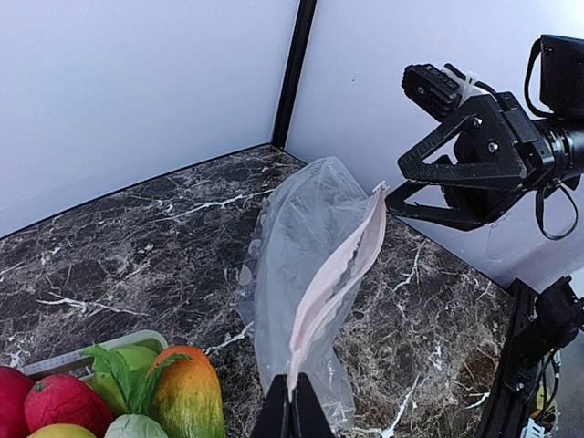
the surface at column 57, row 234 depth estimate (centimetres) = 42
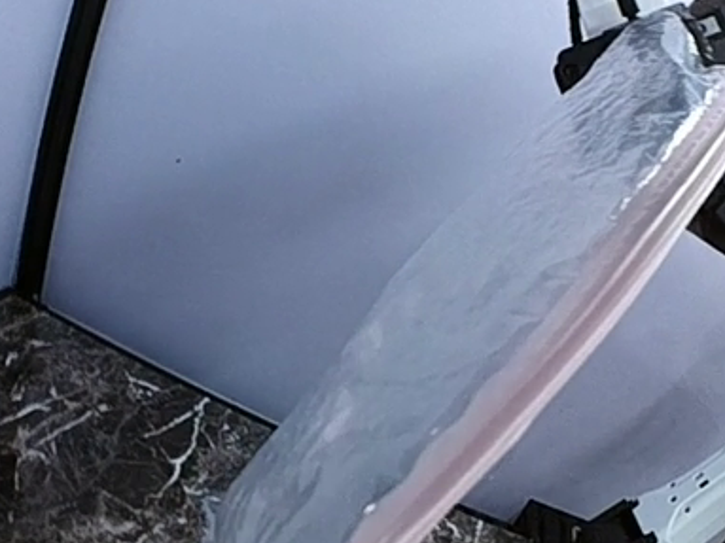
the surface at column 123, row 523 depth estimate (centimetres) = 50
